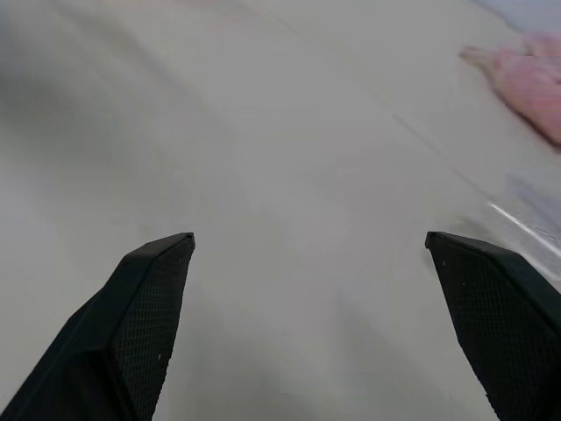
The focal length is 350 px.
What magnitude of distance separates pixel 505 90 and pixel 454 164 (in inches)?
6.25

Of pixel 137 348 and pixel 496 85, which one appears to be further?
pixel 496 85

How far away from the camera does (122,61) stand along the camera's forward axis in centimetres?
23.9

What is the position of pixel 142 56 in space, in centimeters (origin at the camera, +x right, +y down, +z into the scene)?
(-9.6, -11.2, 24.7)

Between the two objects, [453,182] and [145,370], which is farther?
[453,182]

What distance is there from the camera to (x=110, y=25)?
0.256m

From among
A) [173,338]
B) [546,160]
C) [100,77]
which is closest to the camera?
[173,338]

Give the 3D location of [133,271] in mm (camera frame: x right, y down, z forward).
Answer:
(-29, 12, 70)

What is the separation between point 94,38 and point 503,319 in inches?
11.33

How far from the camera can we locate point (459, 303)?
0.085 m

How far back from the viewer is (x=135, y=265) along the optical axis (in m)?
0.072

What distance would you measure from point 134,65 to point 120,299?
22.4cm

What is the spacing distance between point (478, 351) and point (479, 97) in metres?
0.371

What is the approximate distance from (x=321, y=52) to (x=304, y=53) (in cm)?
2.1

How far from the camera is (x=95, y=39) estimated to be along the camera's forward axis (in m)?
0.244

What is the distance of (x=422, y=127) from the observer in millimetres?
303

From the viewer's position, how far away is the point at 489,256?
2.93 inches

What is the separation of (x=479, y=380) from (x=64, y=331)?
0.085 m

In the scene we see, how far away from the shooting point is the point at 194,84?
9.66 inches

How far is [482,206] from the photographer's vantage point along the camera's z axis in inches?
10.39

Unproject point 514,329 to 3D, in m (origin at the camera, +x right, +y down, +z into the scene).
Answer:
(0.046, 0.023, 0.066)

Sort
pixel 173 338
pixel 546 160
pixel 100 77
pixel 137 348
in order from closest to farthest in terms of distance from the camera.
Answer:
pixel 137 348
pixel 173 338
pixel 100 77
pixel 546 160

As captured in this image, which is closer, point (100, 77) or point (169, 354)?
point (169, 354)
